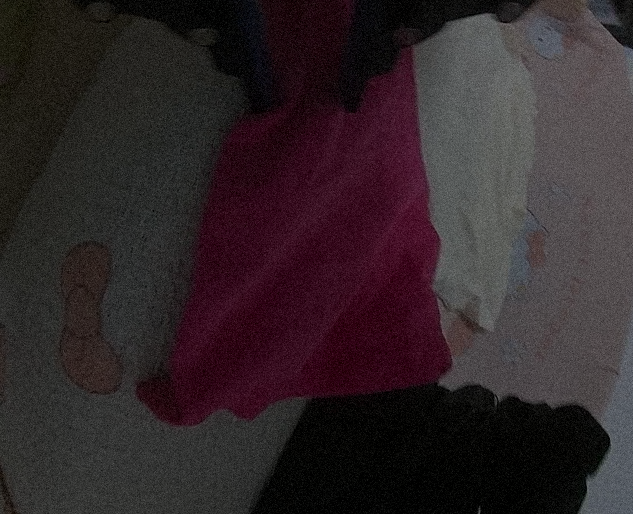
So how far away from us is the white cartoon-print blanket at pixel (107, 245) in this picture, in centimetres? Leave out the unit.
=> 10.5
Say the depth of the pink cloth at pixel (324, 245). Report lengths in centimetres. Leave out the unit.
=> 14.2
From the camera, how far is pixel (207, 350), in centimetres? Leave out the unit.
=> 11.6
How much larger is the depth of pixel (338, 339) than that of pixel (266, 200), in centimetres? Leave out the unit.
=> 6.6
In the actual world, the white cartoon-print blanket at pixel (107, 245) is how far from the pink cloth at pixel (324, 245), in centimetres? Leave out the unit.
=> 8.5
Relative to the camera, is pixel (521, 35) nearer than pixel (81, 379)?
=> No
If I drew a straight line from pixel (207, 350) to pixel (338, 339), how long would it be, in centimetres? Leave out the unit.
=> 7.9
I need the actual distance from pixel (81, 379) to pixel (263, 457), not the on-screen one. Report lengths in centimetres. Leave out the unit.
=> 11.5
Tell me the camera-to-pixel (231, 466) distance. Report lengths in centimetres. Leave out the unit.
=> 15.9
